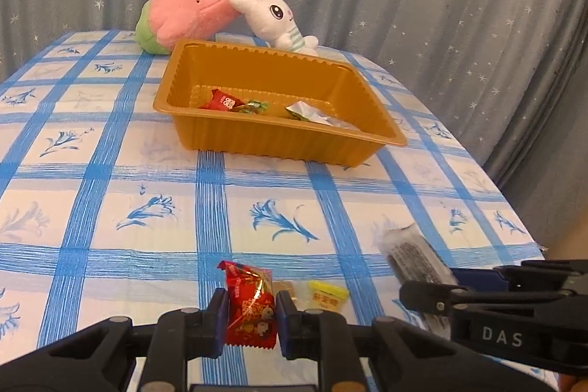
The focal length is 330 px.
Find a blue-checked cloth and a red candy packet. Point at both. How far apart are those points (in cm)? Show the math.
Blue-checked cloth: pixel (87, 186), depth ≈ 28.3 cm
Red candy packet: pixel (250, 309), depth ≈ 14.2 cm
Difference in the image plane ≈ 17.3 cm
Depth difference = 28.3 - 14.2 = 14.1 cm
Straight-line distance = √(difference in the image plane² + depth difference²) = √(17.3² + 14.1²) = 22.3 cm
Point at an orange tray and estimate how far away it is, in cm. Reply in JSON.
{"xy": [284, 140], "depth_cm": 33.3}
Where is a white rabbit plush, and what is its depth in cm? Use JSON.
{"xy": [277, 15], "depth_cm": 47.9}
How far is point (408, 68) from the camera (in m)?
0.84
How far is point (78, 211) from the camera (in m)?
0.26
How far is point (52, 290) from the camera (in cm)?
20.5
